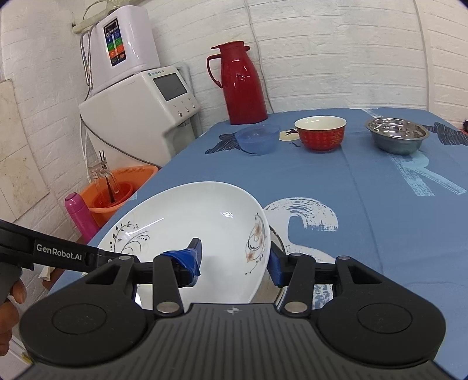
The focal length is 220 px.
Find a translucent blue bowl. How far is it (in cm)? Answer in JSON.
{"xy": [259, 139], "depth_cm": 43.2}
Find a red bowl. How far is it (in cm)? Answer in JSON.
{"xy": [321, 134], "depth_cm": 36.5}
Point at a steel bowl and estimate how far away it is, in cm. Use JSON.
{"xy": [392, 136], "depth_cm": 30.2}
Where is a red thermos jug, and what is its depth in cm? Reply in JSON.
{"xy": [241, 86], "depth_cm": 66.4}
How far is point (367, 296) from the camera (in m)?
0.055
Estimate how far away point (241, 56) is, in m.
0.629
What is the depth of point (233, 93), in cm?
68.0
